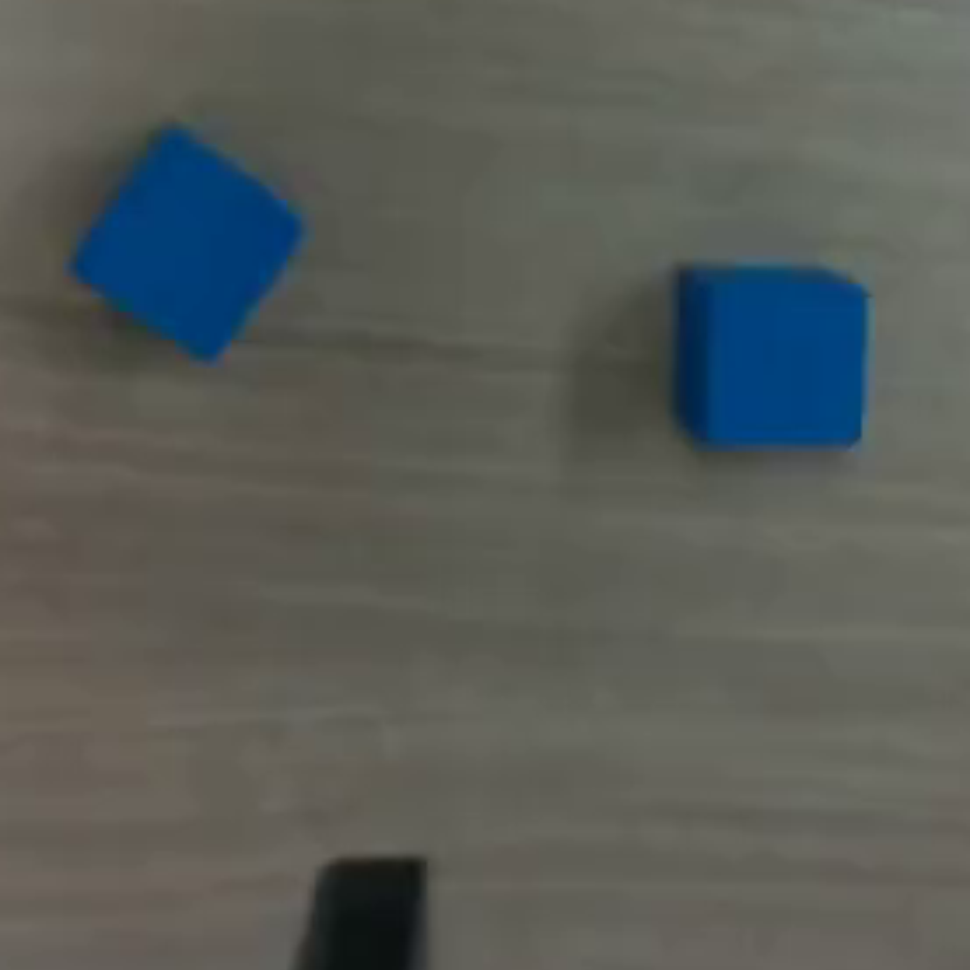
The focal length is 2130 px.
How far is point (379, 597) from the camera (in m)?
0.348
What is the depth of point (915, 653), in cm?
36.7
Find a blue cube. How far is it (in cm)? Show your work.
Pixel: (194, 239)
Opposite edges: (137, 321), (241, 171)
Size in pixels = sqrt((241 - 137)^2 + (321 - 171)^2) = 183 px
Real size ≈ 2.6 cm
Depth = focal length * real size / size in pixels = 2130 * 2.6 / 183 = 30.3 cm
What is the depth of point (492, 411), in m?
0.349
